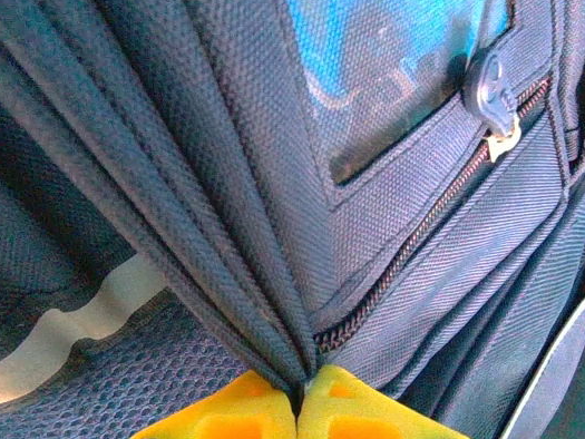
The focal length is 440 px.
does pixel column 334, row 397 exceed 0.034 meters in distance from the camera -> Yes.
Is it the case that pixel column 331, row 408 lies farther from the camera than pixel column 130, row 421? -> No.
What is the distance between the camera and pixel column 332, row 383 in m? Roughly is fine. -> About 0.08 meters.
